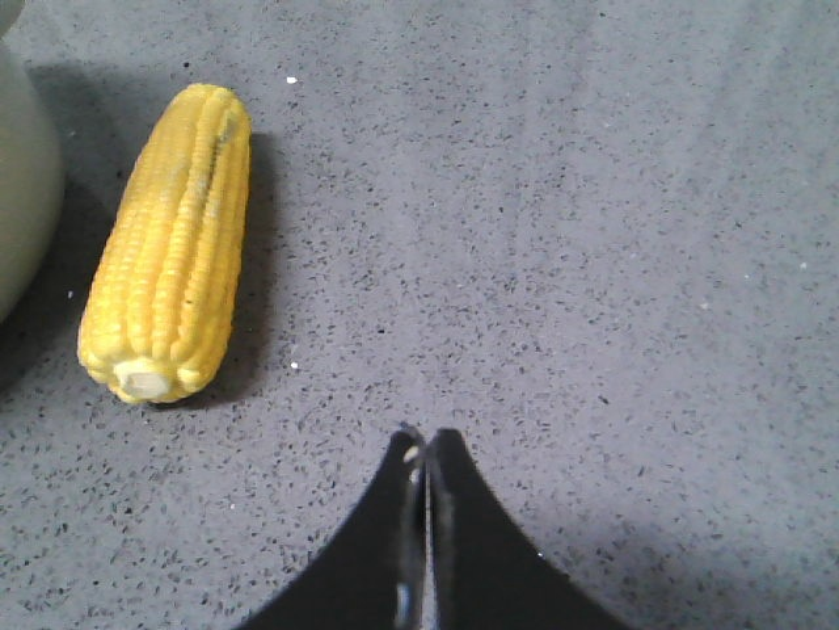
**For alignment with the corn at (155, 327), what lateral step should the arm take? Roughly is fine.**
87mm left.

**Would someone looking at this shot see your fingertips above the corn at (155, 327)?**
No.

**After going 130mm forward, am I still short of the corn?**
No.

